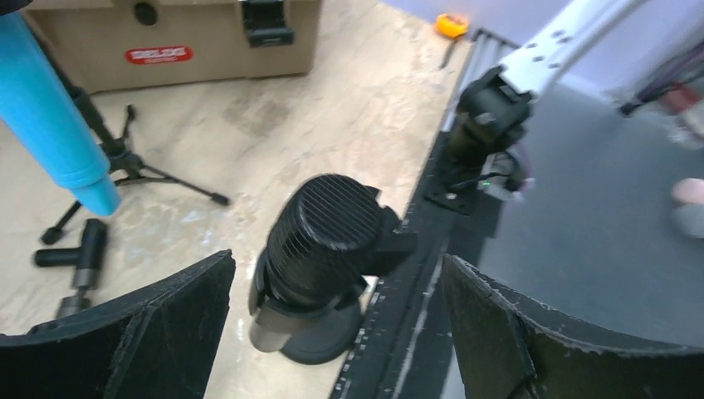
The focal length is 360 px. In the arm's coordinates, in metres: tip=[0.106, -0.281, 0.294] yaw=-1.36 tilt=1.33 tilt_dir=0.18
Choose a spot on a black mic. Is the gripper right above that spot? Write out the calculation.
Black mic: at (335, 241)
Spot straight below the gripper: (338, 261)
Error right in the image ~ -0.002 m
Error up in the image ~ -0.001 m
Image right, in the arm's axes = (cos(yaw), sin(yaw)) = (cos(-1.36), sin(-1.36)) = (0.209, -0.978)
Image up, in the arm's axes = (-sin(yaw), cos(yaw)) = (0.978, 0.209)
Move = error right * image right + error up * image up = -0.002 * (0.209, -0.978) + (-0.001) * (0.978, 0.209) = (-0.001, 0.002) m
New position = tip + move = (0.106, -0.281) + (-0.001, 0.002) = (0.105, -0.279) m
Distance to move = sqrt((-0.001)**2 + 0.002**2) = 0.002 m
Lined up (within 0.02 m)? 0.002 < 0.02, so yes
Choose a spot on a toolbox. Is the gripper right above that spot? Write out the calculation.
Toolbox: at (123, 43)
Spot straight below the gripper: (338, 261)
Error right in the image ~ -0.256 m
Error up in the image ~ 0.321 m
Image right, in the arm's axes = (cos(yaw), sin(yaw)) = (cos(-1.36), sin(-1.36)) = (0.209, -0.978)
Image up, in the arm's axes = (-sin(yaw), cos(yaw)) = (0.978, 0.209)
Move = error right * image right + error up * image up = -0.256 * (0.209, -0.978) + 0.321 * (0.978, 0.209) = (0.260, 0.317) m
New position = tip + move = (0.106, -0.281) + (0.260, 0.317) = (0.366, 0.036) m
Distance to move = sqrt(0.260**2 + 0.317**2) = 0.410 m
Lined up (within 0.02 m)? 0.410 >= 0.02, so no
